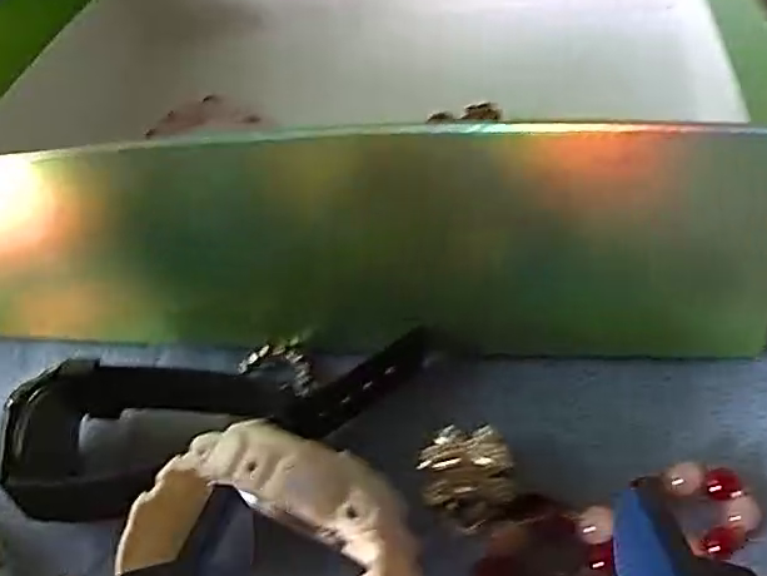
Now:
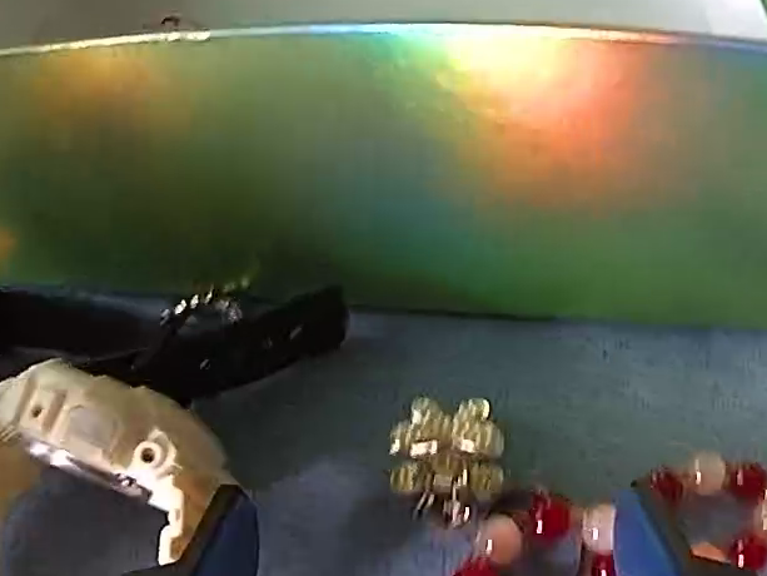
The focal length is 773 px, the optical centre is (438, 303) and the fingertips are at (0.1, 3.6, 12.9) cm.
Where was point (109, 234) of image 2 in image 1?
[180, 298]
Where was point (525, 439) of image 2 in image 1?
[531, 455]
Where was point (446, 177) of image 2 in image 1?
[461, 244]
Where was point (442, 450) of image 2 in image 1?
[461, 466]
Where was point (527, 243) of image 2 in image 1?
[529, 294]
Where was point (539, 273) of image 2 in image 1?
[540, 319]
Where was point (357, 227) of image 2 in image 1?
[388, 287]
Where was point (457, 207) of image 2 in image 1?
[469, 268]
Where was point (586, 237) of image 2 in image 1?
[578, 288]
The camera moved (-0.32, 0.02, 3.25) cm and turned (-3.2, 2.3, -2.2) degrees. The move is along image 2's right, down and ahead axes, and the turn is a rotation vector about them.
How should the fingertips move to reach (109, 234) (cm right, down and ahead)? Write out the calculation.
Match in image 1: (180, 298)
Lens distortion: too large to triangulate
Depth by eye: about 16.3 cm
Right of the camera: about -7.4 cm
Down from the camera: about -1.6 cm
From the fingertips = (right, down, depth) - fingertips = (-7.4, -1.6, 16.3) - (0.1, 3.6, 12.9) = (-7.5, -5.2, 3.4) cm
Would the fingertips close on that exact spot? no
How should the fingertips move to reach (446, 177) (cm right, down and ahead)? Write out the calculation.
Match in image 1: (461, 244)
Lens distortion: small
Corrected for the turn = (461, 244) rotated by (3.2, -2.3, 2.2) degrees = (433, 201)
Disparity in y = 201 - 177 = 24 px
Pixels from centre = 201 - 303 = -102 px
Depth = (focal length * move down - pixels from centre * move ahead) / disparity = (773 * 0.02 - (-102) * 3.25) / 24 = (15.46 - (-331.5)) / 24 = 346.96 / 24 = 14.5 cm
Right of the camera = (x - centre x) * depth / focal length = (446 - 438) * 14.5 / 773 = 0.2 cm
Down from the camera = (y - centre y) * depth / focal length = (177 - 303) * 14.5 / 773 = -2.4 cm
From the fingertips = (right, down, depth) - fingertips = (0.2, -2.4, 14.5) - (0.1, 3.6, 12.9) = (0.1, -6.0, 1.6) cm
Would the fingertips close on that exact spot? no
